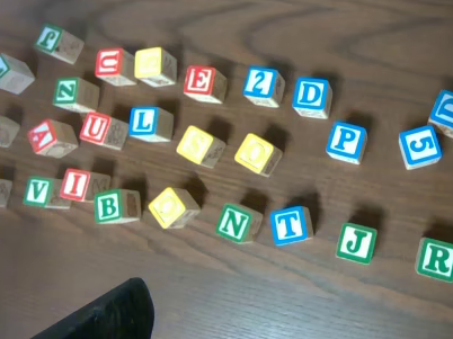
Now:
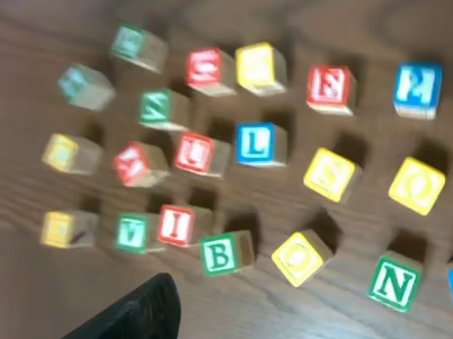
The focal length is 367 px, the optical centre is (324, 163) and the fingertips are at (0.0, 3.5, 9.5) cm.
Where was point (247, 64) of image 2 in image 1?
[142, 61]
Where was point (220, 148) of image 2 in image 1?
[119, 126]
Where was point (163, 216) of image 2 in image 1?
[66, 178]
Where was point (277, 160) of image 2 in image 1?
[161, 135]
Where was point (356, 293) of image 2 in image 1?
[214, 237]
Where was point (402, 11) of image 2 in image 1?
[264, 30]
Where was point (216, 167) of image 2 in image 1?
[115, 141]
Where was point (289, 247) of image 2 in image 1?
[161, 198]
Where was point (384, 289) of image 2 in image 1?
[226, 227]
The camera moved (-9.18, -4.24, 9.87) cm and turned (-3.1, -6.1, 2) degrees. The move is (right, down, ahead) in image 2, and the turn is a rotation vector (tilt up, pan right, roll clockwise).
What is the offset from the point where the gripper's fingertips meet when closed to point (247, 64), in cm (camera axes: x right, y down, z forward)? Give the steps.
Same point in image 1: (142, 61)
Lens distortion: small
Corrected for the turn = (142, 61) rotated by (3.1, 6.1, -2) degrees = (182, 50)
Shift in x = 182 - 247 = -65 px
Pixels from centre = 182 - 324 = -142 px
Depth = (focal length * move right - pixels from centre * move ahead) / shift = (367 * (-9.18) - (-142) * 9.87) / (-65) = (-3369.06 - (-1401.54)) / (-65) = -1967.52 / (-65) = 30.3 cm
Right of the camera = (x - centre x) * depth / focal length = (247 - 324) * 30.3 / 367 = -6.4 cm
Down from the camera = (y - centre y) * depth / focal length = (64 - 163) * 30.3 / 367 = -8.2 cm
From the fingertips = (right, down, depth) - fingertips = (-6.4, -8.2, 30.3) - (0.0, 3.5, 9.5) = (-6.4, -11.7, 20.8) cm
Between the fingers? no
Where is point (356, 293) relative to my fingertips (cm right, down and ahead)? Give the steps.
Same point in image 1: (214, 237)
Lens distortion: small
Corrected for the turn = (214, 237) rotated by (3.1, 6.1, -2) degrees = (258, 218)
Shift in x = 258 - 356 = -98 px
Pixels from centre = 258 - 324 = -66 px
Depth = (focal length * move right - pixels from centre * move ahead) / shift = (367 * (-9.18) - (-66) * 9.87) / (-98) = (-3369.06 - (-651.42)) / (-98) = -2717.64 / (-98) = 27.7 cm
Right of the camera = (x - centre x) * depth / focal length = (356 - 324) * 27.7 / 367 = 2.4 cm
Down from the camera = (y - centre y) * depth / focal length = (293 - 163) * 27.7 / 367 = 9.8 cm
From the fingertips = (right, down, depth) - fingertips = (2.4, 9.8, 27.7) - (0.0, 3.5, 9.5) = (2.4, 6.3, 18.2) cm
Between the fingers? no
